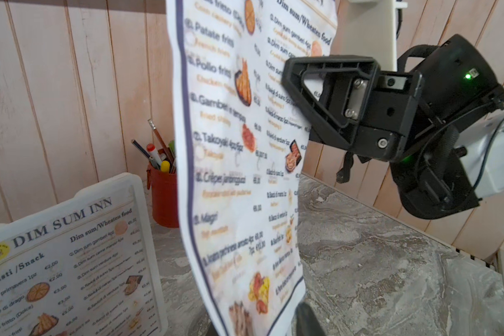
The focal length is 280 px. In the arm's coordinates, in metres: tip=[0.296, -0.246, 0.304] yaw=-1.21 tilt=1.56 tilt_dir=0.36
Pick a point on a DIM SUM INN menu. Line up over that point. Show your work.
DIM SUM INN menu: at (250, 1)
Where the gripper would land: (263, 320)
Offset right in the image ≈ -0.017 m
Offset up in the image ≈ 0.082 m
Image right, in the arm's axes = (cos(yaw), sin(yaw)) = (cos(-1.21), sin(-1.21)) = (0.353, -0.936)
Image up, in the arm's axes = (-sin(yaw), cos(yaw)) = (0.936, 0.353)
Move = offset right * image right + offset up * image up = -0.017 * (0.353, -0.936) + 0.082 * (0.936, 0.353) = (0.071, 0.045) m
Target = tip + move = (0.296, -0.246) + (0.071, 0.045) = (0.367, -0.201) m
Length of the move = sqrt(0.071^2 + 0.045^2) = 0.084 m
Lined up before moving (within 0.02 m)? 0.084 >= 0.02, so no
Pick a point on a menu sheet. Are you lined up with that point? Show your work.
Menu sheet: at (52, 297)
Where the gripper would land: (263, 320)
Offset right in the image ≈ -0.169 m
Offset up in the image ≈ 0.102 m
Image right, in the arm's axes = (cos(yaw), sin(yaw)) = (cos(-1.21), sin(-1.21)) = (0.353, -0.936)
Image up, in the arm's axes = (-sin(yaw), cos(yaw)) = (0.936, 0.353)
Move = offset right * image right + offset up * image up = -0.169 * (0.353, -0.936) + 0.102 * (0.936, 0.353) = (0.036, 0.194) m
Target = tip + move = (0.296, -0.246) + (0.036, 0.194) = (0.332, -0.052) m
Length of the move = sqrt(0.036^2 + 0.194^2) = 0.197 m
Lined up (within 0.02 m)? 0.197 >= 0.02, so no
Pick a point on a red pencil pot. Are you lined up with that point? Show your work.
Red pencil pot: at (156, 178)
Where the gripper would land: (263, 320)
Offset right in the image ≈ -0.166 m
Offset up in the image ≈ 0.353 m
Image right, in the arm's axes = (cos(yaw), sin(yaw)) = (cos(-1.21), sin(-1.21)) = (0.353, -0.936)
Image up, in the arm's axes = (-sin(yaw), cos(yaw)) = (0.936, 0.353)
Move = offset right * image right + offset up * image up = -0.166 * (0.353, -0.936) + 0.353 * (0.936, 0.353) = (0.272, 0.280) m
Target = tip + move = (0.296, -0.246) + (0.272, 0.280) = (0.568, 0.034) m
Length of the move = sqrt(0.272^2 + 0.280^2) = 0.390 m
Lined up (within 0.02 m)? 0.390 >= 0.02, so no
